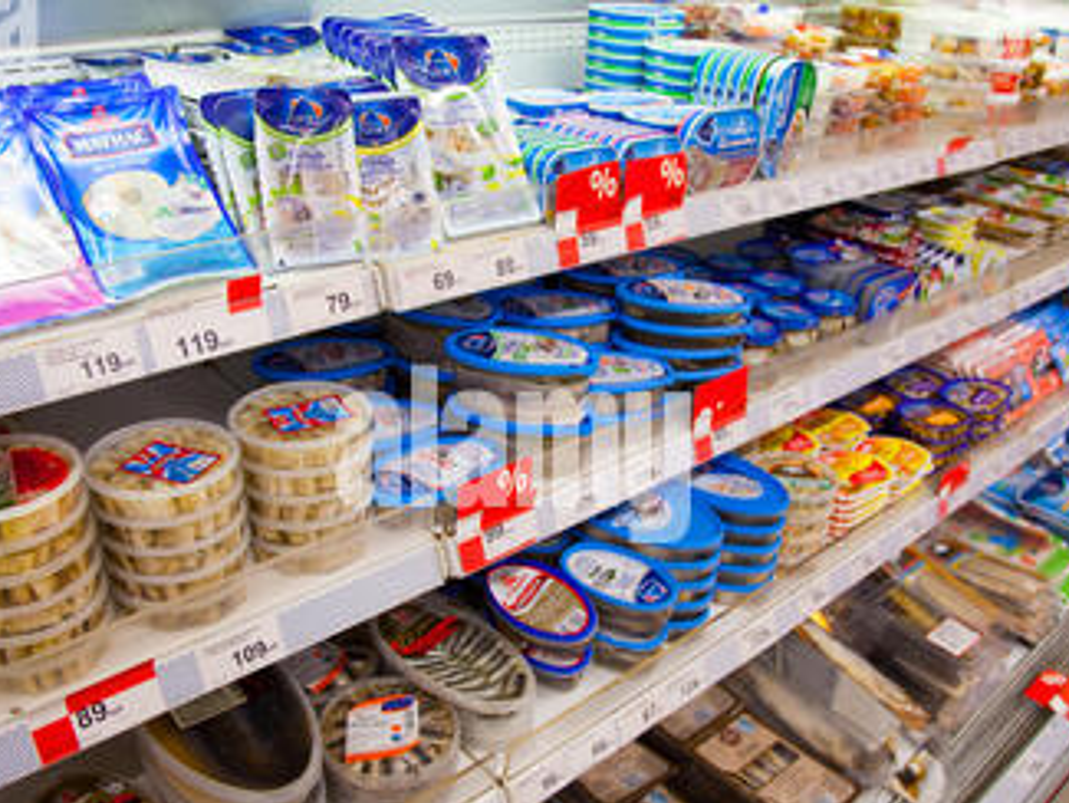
[INFO] camera range to the blue and white package located at column 136, row 192: 30.1 inches.
[INFO] measured depth of the plastic tub with blue lid located at column 524, row 373: 39.7 inches.
[INFO] the red price tag located at column 495, row 515 distance from viewpoint: 37.4 inches.
[INFO] the round tub lid with label located at column 521, row 353 depth: 40.5 inches.
[INFO] distance from camera to the spot at column 24, row 380: 26.8 inches.
[INFO] measured depth of the spot at column 472, row 775: 39.6 inches.
[INFO] estimated depth of the spot at column 472, row 488: 36.6 inches.
[INFO] range to the spot at column 485, row 264: 34.6 inches.
